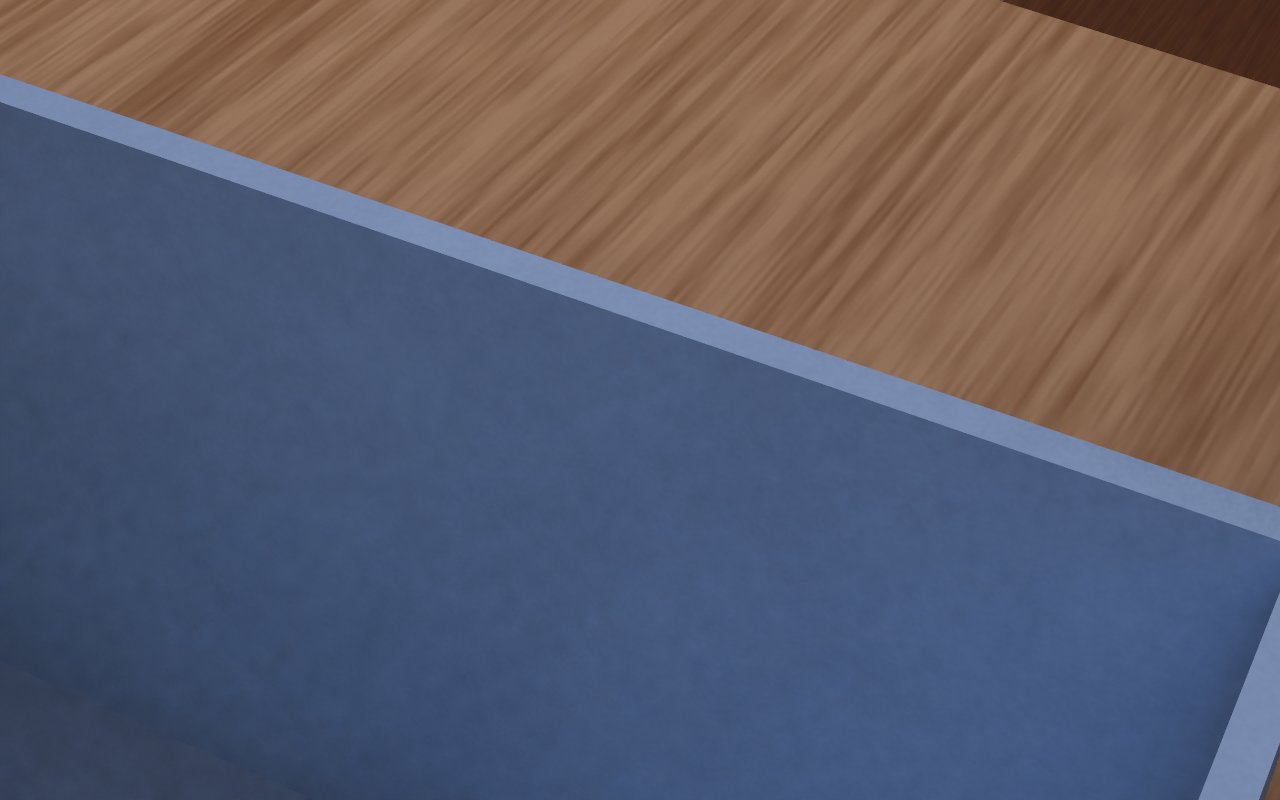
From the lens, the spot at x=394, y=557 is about 29.5 cm away.
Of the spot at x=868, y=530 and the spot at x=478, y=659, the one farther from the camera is the spot at x=478, y=659.
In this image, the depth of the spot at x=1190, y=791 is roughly 25.2 cm.
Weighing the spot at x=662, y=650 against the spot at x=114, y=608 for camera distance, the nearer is the spot at x=662, y=650.
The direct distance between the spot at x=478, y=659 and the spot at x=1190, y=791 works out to 9.7 cm.
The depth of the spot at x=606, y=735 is 29.7 cm.
